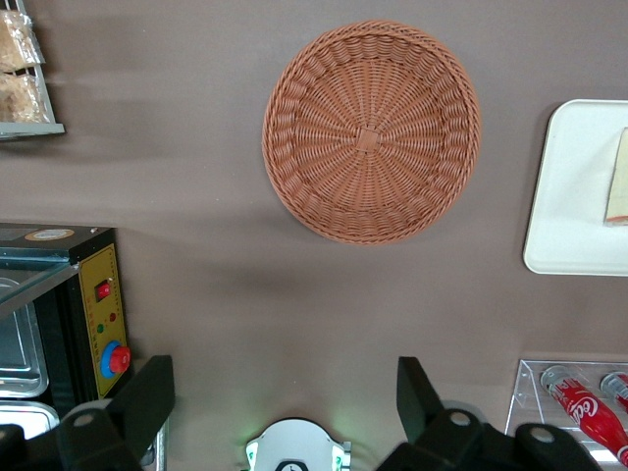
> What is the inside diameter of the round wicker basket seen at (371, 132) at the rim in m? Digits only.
0.277
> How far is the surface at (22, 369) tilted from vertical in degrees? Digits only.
88
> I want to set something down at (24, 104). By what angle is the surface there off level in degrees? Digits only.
15
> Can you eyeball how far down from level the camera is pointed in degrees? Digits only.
74
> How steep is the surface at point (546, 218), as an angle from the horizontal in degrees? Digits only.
1
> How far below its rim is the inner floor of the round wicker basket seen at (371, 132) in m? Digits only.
0.045
